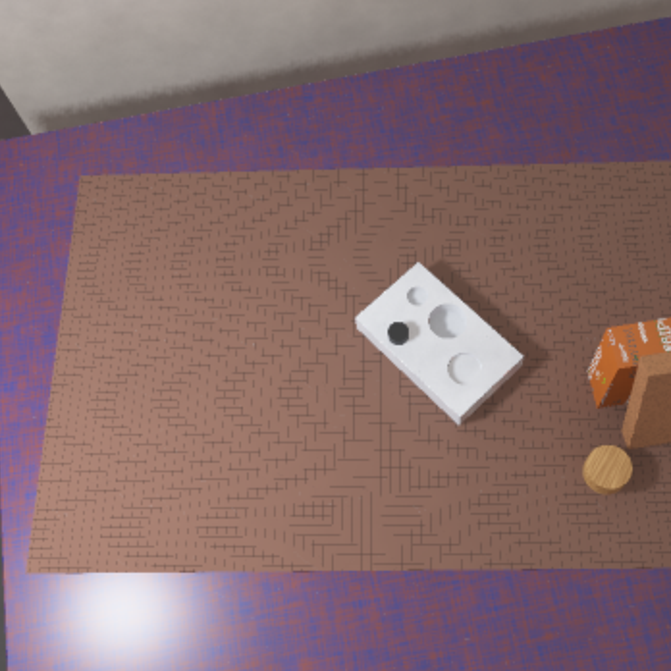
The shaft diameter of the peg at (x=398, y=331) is 2.1 cm.
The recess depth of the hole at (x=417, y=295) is 0.8 cm.
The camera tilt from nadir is 24°.
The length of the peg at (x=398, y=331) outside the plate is 1.2 cm.
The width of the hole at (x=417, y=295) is 2.2 cm.
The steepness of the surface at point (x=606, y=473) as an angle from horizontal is 1°.
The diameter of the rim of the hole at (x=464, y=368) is 3.4 cm.
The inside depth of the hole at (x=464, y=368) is 0.6 cm.
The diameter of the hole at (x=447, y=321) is 3.9 cm.
